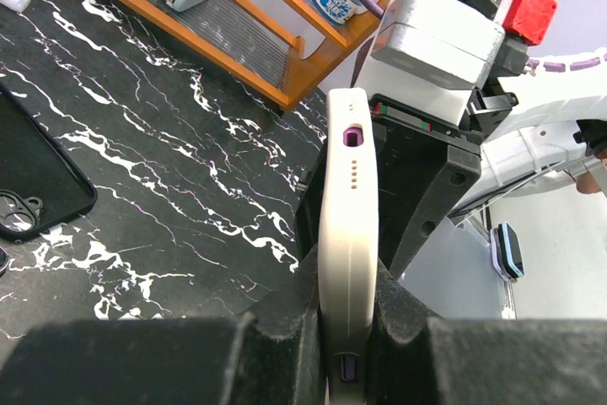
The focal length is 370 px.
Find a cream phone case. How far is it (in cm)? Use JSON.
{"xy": [348, 213], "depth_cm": 7.7}
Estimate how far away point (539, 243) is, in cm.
259.1
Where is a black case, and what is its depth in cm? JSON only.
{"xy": [48, 193], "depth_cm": 30.8}
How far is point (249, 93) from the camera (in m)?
0.56
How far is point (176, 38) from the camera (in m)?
0.50
